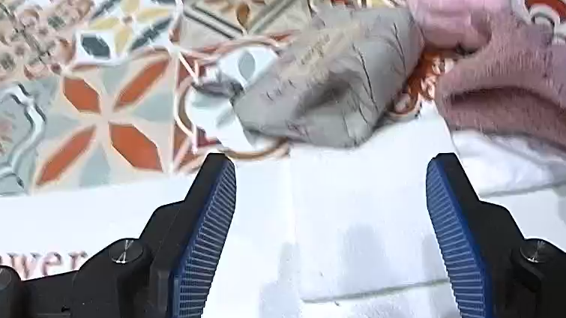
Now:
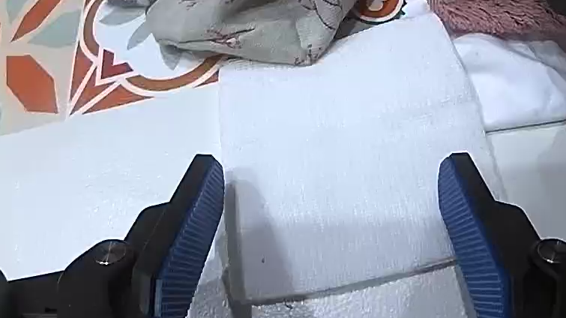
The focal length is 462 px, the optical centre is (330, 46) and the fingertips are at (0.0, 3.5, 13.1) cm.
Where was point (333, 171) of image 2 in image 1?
[369, 219]
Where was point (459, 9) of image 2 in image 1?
[458, 114]
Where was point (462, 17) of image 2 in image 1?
[460, 120]
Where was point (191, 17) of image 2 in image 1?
[271, 111]
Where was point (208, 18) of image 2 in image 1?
[285, 114]
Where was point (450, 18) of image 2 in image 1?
[452, 120]
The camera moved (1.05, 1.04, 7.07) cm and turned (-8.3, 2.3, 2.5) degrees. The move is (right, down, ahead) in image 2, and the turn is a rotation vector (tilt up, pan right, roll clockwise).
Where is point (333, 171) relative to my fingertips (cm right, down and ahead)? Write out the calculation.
Same point in image 1: (369, 219)
Lens distortion: too large to triangulate
Depth: about 13.0 cm
Right of the camera = (x - centre x) * depth / focal length = (333 - 330) * 13.0 / 462 = 0.1 cm
Down from the camera = (y - centre y) * depth / focal length = (171 - 46) * 13.0 / 462 = 3.5 cm
From the fingertips = (right, down, depth) - fingertips = (0.1, 3.5, 13.0) - (0.0, 3.5, 13.1) = (0.1, 0.0, -0.1) cm
Between the fingers? yes
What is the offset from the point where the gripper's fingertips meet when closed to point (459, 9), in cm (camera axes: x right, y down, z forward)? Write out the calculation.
Same point in image 1: (458, 114)
Lens distortion: too large to triangulate
Depth: about 14.8 cm
Right of the camera = (x - centre x) * depth / focal length = (459 - 330) * 14.8 / 462 = 4.1 cm
Down from the camera = (y - centre y) * depth / focal length = (9 - 46) * 14.8 / 462 = -1.2 cm
From the fingertips = (right, down, depth) - fingertips = (4.1, -1.2, 14.8) - (0.0, 3.5, 13.1) = (4.1, -4.7, 1.7) cm
Between the fingers? no
